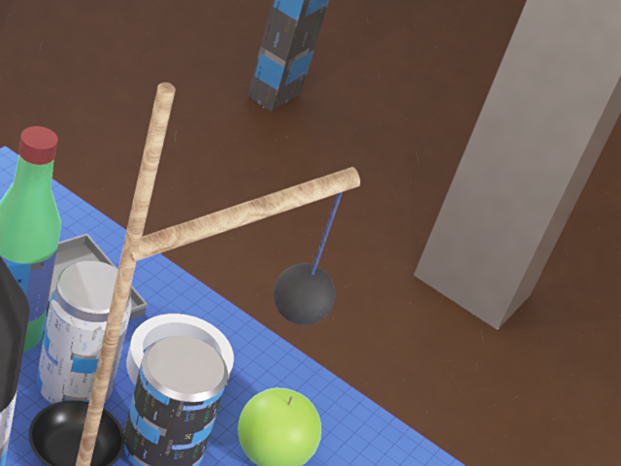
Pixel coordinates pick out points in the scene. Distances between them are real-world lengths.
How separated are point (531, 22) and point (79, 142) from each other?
90.6 centimetres

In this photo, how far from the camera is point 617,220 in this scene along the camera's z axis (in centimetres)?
278.7

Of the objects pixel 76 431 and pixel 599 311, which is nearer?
pixel 76 431

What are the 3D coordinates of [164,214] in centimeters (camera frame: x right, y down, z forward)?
(-26.6, -3.5, 244.4)

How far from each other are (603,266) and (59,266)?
5.131 ft

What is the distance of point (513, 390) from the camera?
7.632 feet

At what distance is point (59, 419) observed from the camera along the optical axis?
3.871 feet

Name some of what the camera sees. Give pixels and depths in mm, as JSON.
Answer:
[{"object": "can", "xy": [175, 403], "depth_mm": 1106}, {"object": "bottle", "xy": [32, 225], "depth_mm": 1143}]

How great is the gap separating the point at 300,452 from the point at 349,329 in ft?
3.826

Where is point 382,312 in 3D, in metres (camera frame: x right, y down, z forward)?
(0.129, 0.141, 2.393)

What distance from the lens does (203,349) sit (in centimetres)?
114.6

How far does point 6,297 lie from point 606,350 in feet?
5.660

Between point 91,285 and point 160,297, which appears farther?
point 160,297

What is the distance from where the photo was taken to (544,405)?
2.318 meters

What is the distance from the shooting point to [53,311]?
1.139 meters

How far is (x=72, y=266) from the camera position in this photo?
1.153 m

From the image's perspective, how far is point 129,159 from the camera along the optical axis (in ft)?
8.319

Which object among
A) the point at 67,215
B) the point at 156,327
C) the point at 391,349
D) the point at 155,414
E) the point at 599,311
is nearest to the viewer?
the point at 155,414
